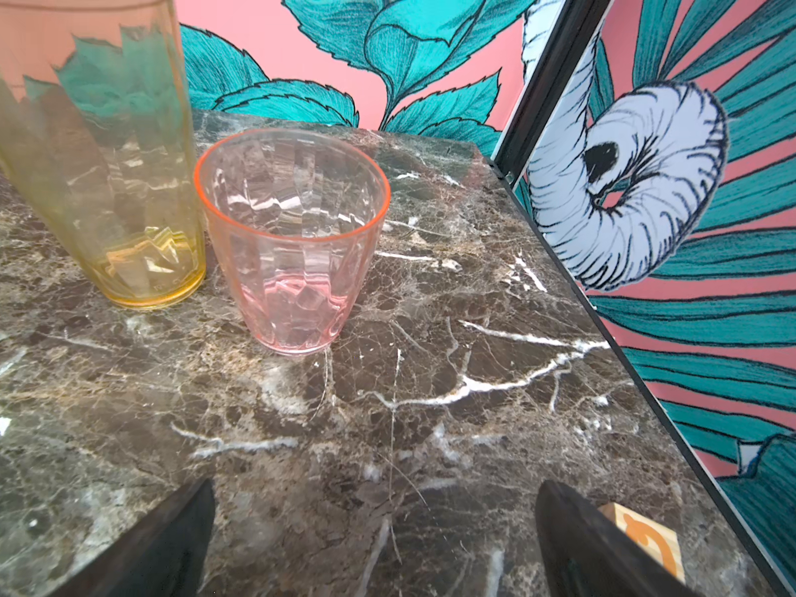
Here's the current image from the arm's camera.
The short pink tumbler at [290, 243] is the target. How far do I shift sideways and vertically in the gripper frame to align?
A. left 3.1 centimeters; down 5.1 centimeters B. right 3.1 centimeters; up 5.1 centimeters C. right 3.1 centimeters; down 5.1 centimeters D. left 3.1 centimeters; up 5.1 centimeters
D. left 3.1 centimeters; up 5.1 centimeters
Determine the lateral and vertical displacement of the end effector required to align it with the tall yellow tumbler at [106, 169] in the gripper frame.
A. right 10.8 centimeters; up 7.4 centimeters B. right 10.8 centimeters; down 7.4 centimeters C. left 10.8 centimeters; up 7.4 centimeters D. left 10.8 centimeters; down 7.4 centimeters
C. left 10.8 centimeters; up 7.4 centimeters
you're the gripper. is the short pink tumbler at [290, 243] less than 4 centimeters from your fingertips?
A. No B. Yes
A. No
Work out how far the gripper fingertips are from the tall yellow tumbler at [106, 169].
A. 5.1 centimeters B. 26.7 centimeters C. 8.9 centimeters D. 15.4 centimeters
D. 15.4 centimeters
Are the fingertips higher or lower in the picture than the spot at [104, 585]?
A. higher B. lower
A. higher
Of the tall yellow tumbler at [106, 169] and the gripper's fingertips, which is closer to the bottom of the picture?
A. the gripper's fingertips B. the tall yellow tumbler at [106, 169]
A. the gripper's fingertips
